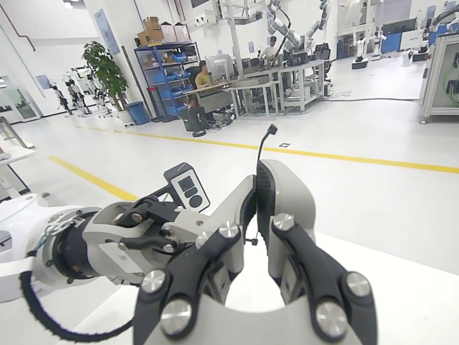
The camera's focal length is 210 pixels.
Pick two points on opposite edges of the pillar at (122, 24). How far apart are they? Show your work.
True span ≈ 148.9 cm
Endpoints: (99, 35), (163, 7)
Apparent span = √((163 − 99)² + (35 − 7)²) = 70 px
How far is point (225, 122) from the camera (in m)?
3.92
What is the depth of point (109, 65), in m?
4.50
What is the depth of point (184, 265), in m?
0.07
